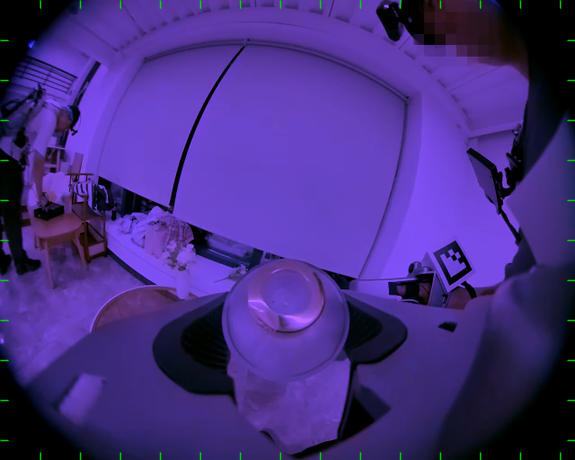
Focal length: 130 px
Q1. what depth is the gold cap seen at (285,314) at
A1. 7.8 centimetres

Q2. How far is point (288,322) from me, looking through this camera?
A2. 7.4 centimetres

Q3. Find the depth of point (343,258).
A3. 107.7 centimetres

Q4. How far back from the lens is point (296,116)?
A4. 87.6 centimetres

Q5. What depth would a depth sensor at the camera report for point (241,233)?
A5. 101.9 centimetres

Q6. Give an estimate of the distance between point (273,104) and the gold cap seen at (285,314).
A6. 129.2 centimetres

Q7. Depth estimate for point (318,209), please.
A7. 100.4 centimetres

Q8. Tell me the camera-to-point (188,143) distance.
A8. 87.9 centimetres

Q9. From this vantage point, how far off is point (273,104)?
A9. 85.2 centimetres

